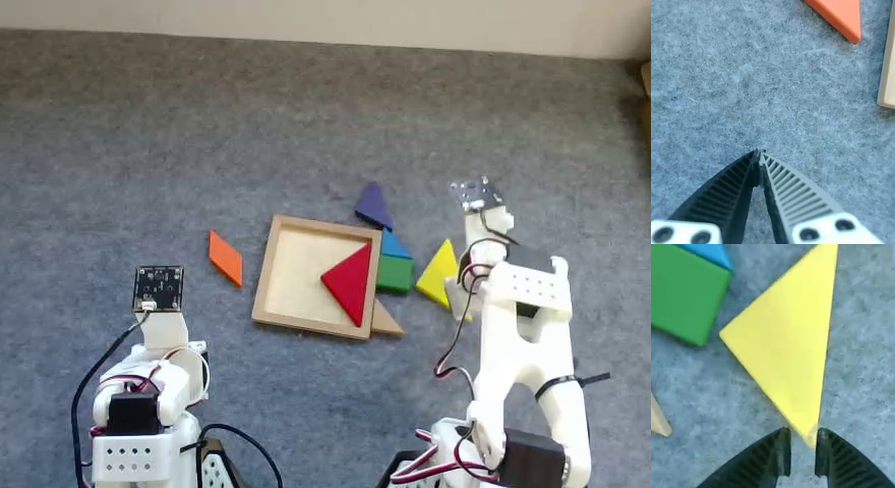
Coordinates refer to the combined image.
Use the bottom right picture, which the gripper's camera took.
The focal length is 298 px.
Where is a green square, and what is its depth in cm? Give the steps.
Location: (677, 287)
Edges: (658, 328), (692, 253)
Span in pixels = √((692 − 658)² + (328 − 253)²) = 82 px
True span ≈ 3.5 cm
Depth = focal length × true span / span in pixels = 298 × 3.5 / 82 = 12.7 cm
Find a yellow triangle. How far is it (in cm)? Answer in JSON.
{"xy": [785, 337], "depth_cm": 13.4}
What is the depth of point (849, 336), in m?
0.146
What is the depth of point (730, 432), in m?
0.154
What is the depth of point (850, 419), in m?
0.156
